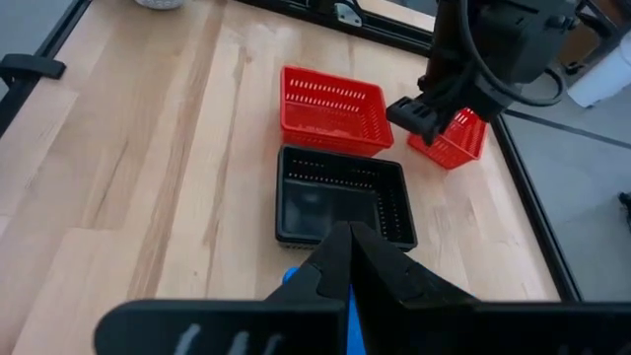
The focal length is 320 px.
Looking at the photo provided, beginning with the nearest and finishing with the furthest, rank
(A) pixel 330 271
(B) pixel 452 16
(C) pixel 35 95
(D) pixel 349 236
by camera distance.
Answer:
(A) pixel 330 271 < (D) pixel 349 236 < (B) pixel 452 16 < (C) pixel 35 95

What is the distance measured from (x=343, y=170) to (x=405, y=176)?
0.13 meters

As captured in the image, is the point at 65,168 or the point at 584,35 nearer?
the point at 65,168

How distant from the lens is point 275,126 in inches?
17.95

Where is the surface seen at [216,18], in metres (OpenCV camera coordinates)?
(-0.175, -0.274, 0.540)

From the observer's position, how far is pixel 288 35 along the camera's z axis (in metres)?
0.58

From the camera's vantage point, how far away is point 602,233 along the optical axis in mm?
1963

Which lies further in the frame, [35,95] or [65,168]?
[35,95]

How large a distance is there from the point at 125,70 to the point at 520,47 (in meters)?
0.46

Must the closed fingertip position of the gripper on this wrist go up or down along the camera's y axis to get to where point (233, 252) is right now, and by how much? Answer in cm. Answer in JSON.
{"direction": "down", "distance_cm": 6.0}

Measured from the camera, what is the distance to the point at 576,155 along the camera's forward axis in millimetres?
2346

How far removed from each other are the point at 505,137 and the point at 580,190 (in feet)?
6.81

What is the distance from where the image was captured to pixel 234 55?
0.51 metres

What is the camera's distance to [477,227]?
47.6 cm

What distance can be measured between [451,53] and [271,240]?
0.956ft

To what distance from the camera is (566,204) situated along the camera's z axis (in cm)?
200.4

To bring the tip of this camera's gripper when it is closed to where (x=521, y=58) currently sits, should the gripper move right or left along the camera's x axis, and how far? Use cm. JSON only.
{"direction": "right", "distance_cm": 17.6}

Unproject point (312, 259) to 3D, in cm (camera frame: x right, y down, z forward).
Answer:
(-0.2, 1.9, 7.6)

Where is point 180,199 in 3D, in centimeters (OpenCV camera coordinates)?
(-15.5, 2.2, 35.7)

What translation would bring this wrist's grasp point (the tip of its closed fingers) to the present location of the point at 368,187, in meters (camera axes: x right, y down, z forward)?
(0.055, -0.008, 0.323)

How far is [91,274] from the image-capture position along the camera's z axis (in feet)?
0.96

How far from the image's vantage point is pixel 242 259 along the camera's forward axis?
34.4 centimetres

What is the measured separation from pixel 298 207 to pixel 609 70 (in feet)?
11.17

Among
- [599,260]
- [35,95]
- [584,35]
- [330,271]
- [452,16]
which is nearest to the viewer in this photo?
[330,271]

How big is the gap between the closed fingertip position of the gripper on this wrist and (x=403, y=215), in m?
0.28

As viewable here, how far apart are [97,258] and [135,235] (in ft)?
0.12

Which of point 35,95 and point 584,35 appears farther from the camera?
point 584,35
